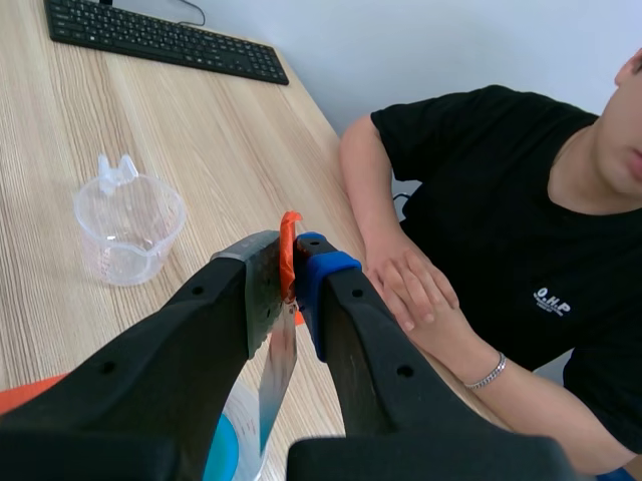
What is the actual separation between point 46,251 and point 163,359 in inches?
15.91

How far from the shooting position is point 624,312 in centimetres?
52.4

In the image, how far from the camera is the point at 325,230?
23.48 inches

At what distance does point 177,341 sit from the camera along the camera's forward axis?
7.1 cm

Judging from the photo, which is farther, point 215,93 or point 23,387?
point 215,93

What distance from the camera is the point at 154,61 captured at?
658 millimetres

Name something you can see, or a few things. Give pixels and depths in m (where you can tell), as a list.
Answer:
- sheet [276, 372]
- clip [289, 254]: 0.119 m

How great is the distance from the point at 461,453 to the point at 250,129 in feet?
2.21

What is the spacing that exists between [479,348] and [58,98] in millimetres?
644

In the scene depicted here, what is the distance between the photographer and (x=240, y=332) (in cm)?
10.2

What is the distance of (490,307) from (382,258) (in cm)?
21.4

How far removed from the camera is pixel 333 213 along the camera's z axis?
2.067 feet

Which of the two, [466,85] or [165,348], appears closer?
[165,348]

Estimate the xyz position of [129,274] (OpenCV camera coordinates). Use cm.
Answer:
(-18.5, 3.4, 36.7)

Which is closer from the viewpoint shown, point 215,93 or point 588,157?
point 588,157

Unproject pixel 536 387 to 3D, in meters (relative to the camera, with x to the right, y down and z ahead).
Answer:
(0.276, 0.197, 0.512)

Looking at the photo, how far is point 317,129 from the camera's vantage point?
0.77m

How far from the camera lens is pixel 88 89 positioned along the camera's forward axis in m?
0.55
